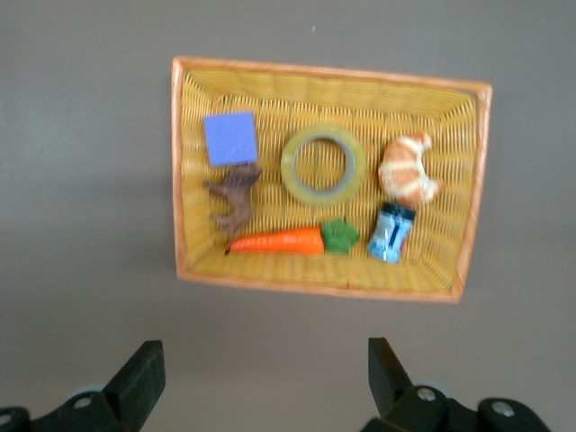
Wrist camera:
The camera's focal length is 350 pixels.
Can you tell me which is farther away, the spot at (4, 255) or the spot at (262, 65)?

spot at (4, 255)

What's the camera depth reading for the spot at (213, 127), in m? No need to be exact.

0.43

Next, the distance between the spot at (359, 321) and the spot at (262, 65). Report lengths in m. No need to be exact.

0.39

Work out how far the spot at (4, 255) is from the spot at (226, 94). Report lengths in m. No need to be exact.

0.42

